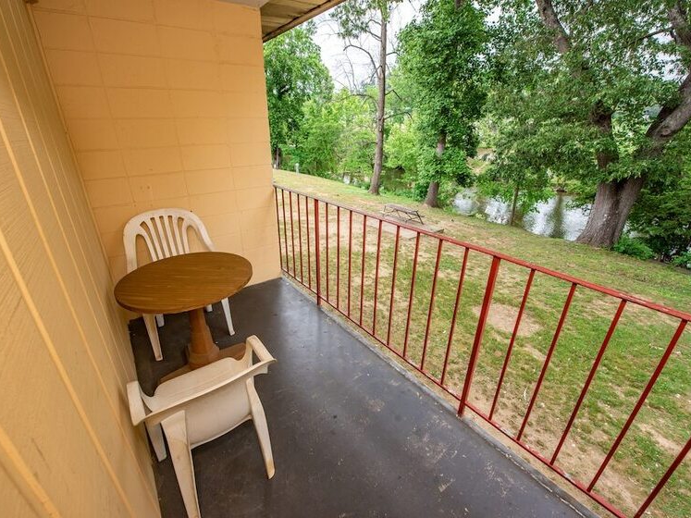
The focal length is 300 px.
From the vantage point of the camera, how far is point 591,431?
244 cm

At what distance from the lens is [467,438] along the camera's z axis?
1.77 meters

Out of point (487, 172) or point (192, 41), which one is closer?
point (192, 41)

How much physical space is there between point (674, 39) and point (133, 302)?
9508 millimetres

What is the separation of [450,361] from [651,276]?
6050mm

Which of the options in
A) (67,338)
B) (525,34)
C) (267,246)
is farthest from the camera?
(525,34)

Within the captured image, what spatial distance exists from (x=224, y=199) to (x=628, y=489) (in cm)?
376

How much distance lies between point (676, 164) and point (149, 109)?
31.1 ft

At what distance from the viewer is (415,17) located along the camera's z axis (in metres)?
8.53

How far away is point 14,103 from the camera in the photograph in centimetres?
90

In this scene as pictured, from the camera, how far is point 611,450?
1.36 m

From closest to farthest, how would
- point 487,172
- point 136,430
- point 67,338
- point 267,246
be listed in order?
point 67,338, point 136,430, point 267,246, point 487,172

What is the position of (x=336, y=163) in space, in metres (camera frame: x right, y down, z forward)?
(-0.62, -5.63, 17.70)

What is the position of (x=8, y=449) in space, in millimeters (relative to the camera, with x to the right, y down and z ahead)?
(-416, 235, 350)

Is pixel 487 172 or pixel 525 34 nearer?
pixel 525 34

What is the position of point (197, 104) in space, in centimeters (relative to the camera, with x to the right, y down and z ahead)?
(-126, -131, 249)

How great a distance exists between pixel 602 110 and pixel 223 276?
8.40 metres

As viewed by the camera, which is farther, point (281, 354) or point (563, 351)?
point (563, 351)

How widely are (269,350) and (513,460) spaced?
173 centimetres

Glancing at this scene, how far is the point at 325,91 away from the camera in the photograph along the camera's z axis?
47.4ft

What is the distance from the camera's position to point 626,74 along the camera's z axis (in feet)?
19.2

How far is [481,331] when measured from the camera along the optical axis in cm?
173

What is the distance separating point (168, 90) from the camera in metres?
2.34
